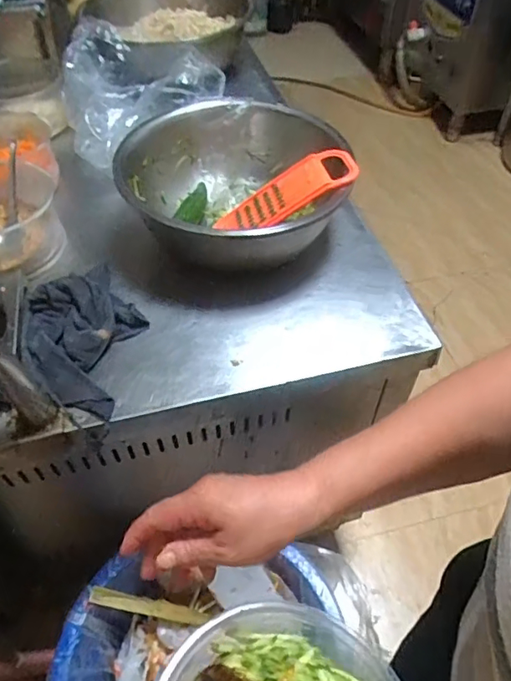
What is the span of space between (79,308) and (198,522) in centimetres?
43.4

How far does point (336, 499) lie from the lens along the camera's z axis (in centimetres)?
36.6

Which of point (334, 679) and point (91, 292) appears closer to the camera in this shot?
point (334, 679)

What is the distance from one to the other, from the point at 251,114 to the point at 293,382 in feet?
1.599

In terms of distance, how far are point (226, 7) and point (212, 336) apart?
1.137m

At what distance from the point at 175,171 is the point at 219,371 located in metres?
0.404

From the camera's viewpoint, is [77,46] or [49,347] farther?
[77,46]

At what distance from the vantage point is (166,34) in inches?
46.69

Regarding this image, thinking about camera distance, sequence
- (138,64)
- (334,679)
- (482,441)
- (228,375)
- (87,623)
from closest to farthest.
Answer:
(334,679) < (482,441) < (228,375) < (87,623) < (138,64)

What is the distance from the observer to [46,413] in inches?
24.48

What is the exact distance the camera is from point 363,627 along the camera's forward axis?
815 mm

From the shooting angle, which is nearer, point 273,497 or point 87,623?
point 273,497

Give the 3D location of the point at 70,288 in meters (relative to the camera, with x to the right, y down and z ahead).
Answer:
(-0.250, -0.071, 0.714)

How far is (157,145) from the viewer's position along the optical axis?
858 mm

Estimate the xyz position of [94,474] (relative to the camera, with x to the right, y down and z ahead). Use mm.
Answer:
(-232, 193, 759)

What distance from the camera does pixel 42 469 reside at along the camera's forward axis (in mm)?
709

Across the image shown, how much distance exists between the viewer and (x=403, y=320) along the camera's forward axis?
0.732m

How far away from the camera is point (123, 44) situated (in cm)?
105.8

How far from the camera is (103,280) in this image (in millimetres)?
739

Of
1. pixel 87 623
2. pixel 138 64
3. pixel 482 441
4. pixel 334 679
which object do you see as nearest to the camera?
pixel 334 679

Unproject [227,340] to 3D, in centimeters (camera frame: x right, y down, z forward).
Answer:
(-3.7, -0.1, 69.5)

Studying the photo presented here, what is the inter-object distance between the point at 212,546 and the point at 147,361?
359mm

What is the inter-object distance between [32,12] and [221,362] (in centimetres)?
86.1
